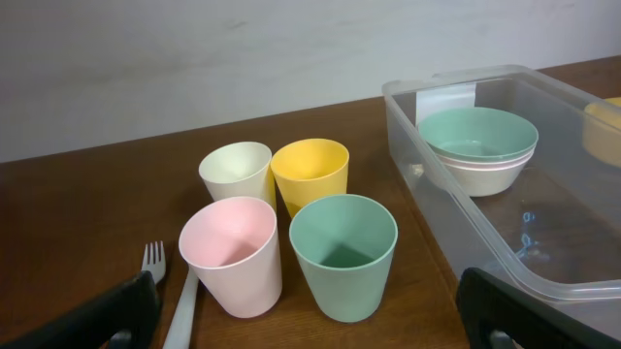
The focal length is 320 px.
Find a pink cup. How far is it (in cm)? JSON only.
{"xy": [229, 234], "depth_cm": 28.3}
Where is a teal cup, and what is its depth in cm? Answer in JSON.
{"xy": [343, 226], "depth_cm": 26.8}
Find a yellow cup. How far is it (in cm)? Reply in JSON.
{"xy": [311, 160], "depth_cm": 34.6}
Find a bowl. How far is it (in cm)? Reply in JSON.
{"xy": [477, 135], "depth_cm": 39.9}
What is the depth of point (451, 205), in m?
0.246
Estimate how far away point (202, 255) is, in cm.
25.8
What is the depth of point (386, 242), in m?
0.237
